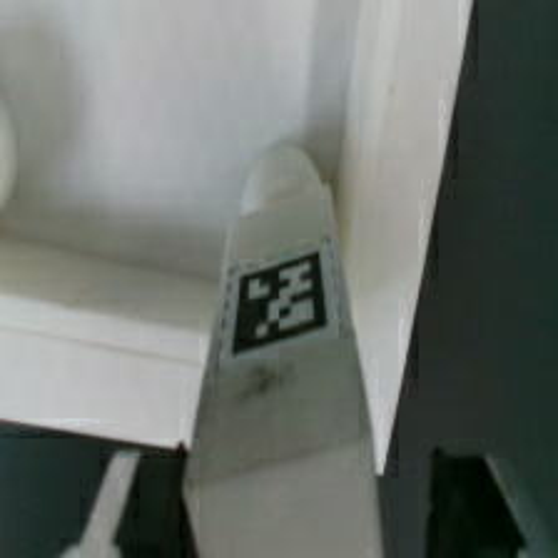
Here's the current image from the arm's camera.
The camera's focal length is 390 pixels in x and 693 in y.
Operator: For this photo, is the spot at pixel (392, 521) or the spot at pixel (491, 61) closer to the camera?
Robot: The spot at pixel (491, 61).
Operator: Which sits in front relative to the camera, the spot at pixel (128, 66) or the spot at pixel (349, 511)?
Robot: The spot at pixel (349, 511).
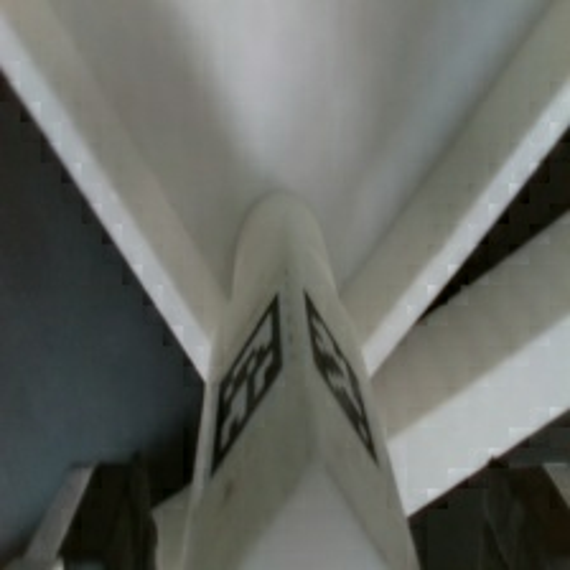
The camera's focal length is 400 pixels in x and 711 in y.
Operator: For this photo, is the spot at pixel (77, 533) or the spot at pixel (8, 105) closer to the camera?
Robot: The spot at pixel (77, 533).
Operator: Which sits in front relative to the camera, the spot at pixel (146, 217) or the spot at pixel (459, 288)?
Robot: The spot at pixel (146, 217).
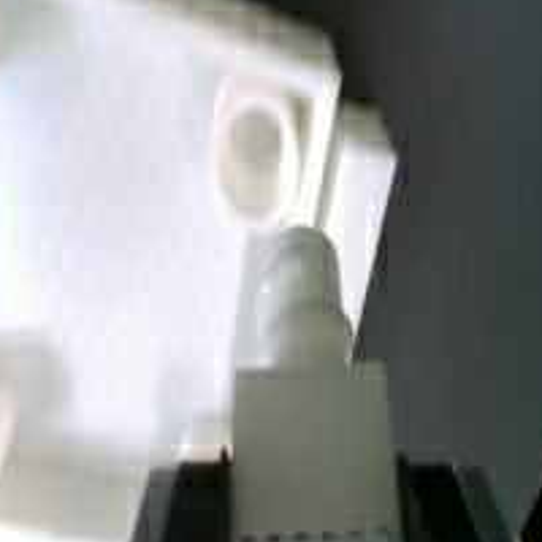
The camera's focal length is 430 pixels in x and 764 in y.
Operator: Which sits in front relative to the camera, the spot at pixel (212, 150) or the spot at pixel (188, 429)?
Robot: The spot at pixel (212, 150).
